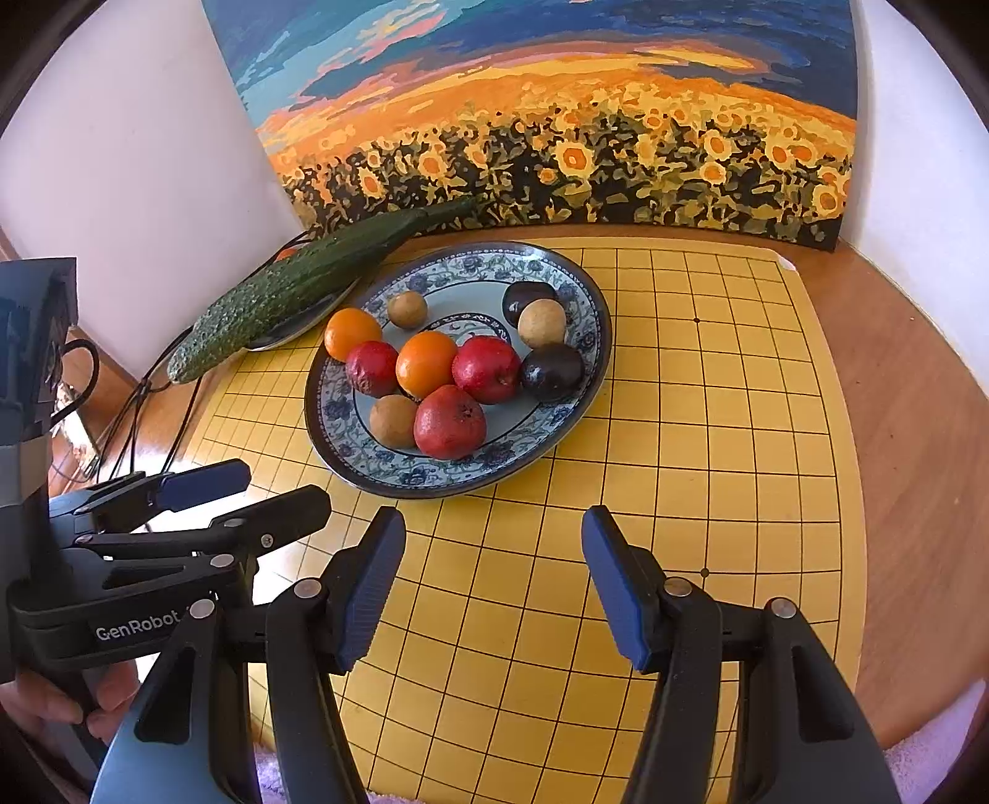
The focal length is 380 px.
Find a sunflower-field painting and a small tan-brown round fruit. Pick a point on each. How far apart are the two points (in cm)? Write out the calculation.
Sunflower-field painting: at (674, 112), depth ≈ 16.8 cm
Small tan-brown round fruit: at (544, 319), depth ≈ 16.9 cm
Offset in the image plane ≈ 18.0 cm
Depth offset = 16.9 − 16.8 = 0.1 cm
Total distance = √(offset in the image plane² + depth offset²) = √(18.0² + 0.1²) = 18.0 cm
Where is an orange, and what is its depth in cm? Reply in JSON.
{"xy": [348, 328], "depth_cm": 20.4}
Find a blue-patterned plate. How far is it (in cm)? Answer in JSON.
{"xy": [462, 283], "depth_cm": 24.0}
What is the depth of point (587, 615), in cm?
13.1
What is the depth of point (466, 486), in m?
0.151
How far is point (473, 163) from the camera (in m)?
0.242
